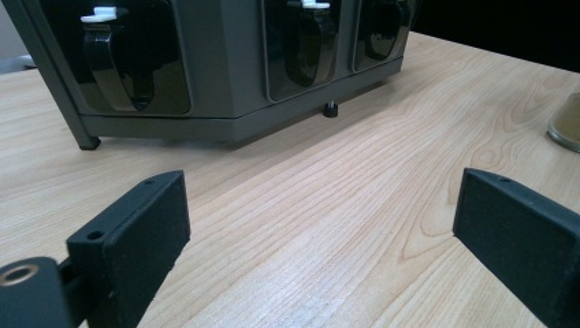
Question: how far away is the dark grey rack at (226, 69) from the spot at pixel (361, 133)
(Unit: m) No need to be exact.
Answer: They're about 0.16 m apart.

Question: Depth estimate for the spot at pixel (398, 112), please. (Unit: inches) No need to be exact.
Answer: Roughly 14 in.

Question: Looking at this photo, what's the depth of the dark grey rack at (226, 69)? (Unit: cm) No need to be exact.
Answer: Maybe 21 cm.

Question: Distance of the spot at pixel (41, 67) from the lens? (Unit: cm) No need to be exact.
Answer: The spot at pixel (41, 67) sits about 21 cm away.

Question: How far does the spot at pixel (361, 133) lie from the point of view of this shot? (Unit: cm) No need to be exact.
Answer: 31 cm.

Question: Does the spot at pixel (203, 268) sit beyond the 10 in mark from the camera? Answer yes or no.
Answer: No.

